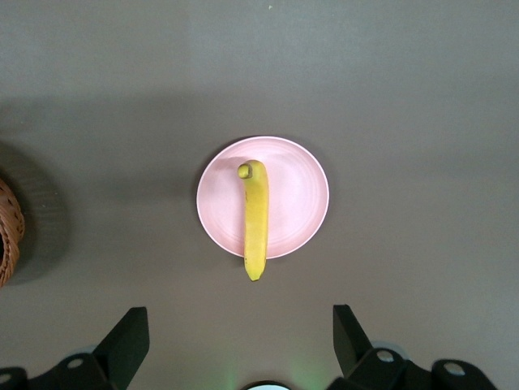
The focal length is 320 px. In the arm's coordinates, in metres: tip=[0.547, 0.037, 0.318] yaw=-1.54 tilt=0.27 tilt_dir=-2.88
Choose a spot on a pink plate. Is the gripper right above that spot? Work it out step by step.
Pink plate: at (298, 184)
Spot straight below the gripper: (237, 158)
Error right in the picture ≈ 0.090 m
Error up in the picture ≈ -0.045 m
Picture right, in the arm's axes = (cos(yaw), sin(yaw)) = (cos(-1.54), sin(-1.54)) = (0.031, -1.000)
Picture up, in the arm's axes = (-sin(yaw), cos(yaw)) = (1.000, 0.031)
Move = error right × picture right + error up × picture up = 0.090 × (0.031, -1.000) + (-0.045) × (1.000, 0.031) = (-0.042, -0.091) m
New position = tip + move = (0.547, 0.037) + (-0.042, -0.091) = (0.505, -0.054) m
Distance to move = √((-0.042)² + (-0.091)²) = 0.100 m
Lined up (within 0.02 m)? 0.100 ≥ 0.02, so no
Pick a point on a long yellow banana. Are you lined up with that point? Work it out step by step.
Long yellow banana: at (251, 171)
Spot straight below the gripper: (237, 158)
Error right in the picture ≈ 0.017 m
Error up in the picture ≈ 0.002 m
Picture right, in the arm's axes = (cos(yaw), sin(yaw)) = (cos(-1.54), sin(-1.54)) = (0.031, -1.000)
Picture up, in the arm's axes = (-sin(yaw), cos(yaw)) = (1.000, 0.031)
Move = error right × picture right + error up × picture up = 0.017 × (0.031, -1.000) + 0.002 × (1.000, 0.031) = (0.003, -0.017) m
New position = tip + move = (0.547, 0.037) + (0.003, -0.017) = (0.550, 0.020) m
Distance to move = √(0.003² + (-0.017)²) = 0.017 m
Lined up (within 0.02 m)? 0.017 < 0.02, so yes
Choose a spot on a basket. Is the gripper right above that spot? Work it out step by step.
Basket: at (11, 218)
Spot straight below the gripper: (237, 158)
Error right in the picture ≈ -0.296 m
Error up in the picture ≈ -0.055 m
Picture right, in the arm's axes = (cos(yaw), sin(yaw)) = (cos(-1.54), sin(-1.54)) = (0.031, -1.000)
Picture up, in the arm's axes = (-sin(yaw), cos(yaw)) = (1.000, 0.031)
Move = error right × picture right + error up × picture up = -0.296 × (0.031, -1.000) + (-0.055) × (1.000, 0.031) = (-0.064, 0.294) m
New position = tip + move = (0.547, 0.037) + (-0.064, 0.294) = (0.483, 0.331) m
Distance to move = √((-0.064)² + 0.294²) = 0.301 m
Lined up (within 0.02 m)? 0.301 ≥ 0.02, so no
